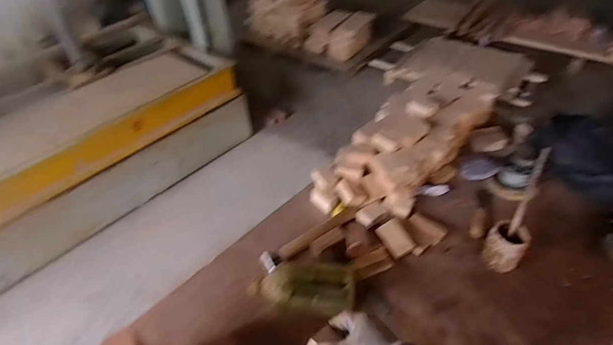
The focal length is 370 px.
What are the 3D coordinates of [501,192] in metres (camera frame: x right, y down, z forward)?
(0.471, 0.047, 0.938)

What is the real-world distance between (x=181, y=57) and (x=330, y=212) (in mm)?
1629

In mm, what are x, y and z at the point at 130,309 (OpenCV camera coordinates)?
(-773, 599, 1589)

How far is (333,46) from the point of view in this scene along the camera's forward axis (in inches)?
108.02

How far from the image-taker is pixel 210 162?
2217 millimetres

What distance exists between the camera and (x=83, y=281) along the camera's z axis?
1601 millimetres

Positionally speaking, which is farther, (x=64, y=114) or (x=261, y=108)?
(x=261, y=108)

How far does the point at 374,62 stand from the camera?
2.662 metres

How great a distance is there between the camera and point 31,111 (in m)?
1.881

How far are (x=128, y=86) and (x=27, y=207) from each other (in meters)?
0.856

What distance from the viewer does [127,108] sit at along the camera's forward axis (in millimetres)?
2142

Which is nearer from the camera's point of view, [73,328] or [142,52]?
[73,328]

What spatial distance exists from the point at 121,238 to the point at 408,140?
1488mm

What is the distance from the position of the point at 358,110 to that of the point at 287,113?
64.9 centimetres

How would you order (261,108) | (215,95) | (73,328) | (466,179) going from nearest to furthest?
(466,179)
(73,328)
(215,95)
(261,108)

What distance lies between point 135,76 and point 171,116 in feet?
1.312

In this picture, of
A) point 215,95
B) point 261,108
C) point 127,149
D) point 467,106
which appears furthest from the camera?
point 261,108

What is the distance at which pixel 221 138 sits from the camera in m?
2.183

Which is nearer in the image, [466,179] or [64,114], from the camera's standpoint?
[466,179]

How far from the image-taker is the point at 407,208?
915 mm

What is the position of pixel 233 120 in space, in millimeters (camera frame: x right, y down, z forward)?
(-433, -306, 2173)

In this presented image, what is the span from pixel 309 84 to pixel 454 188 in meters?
1.894

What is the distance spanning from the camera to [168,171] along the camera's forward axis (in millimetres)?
2027
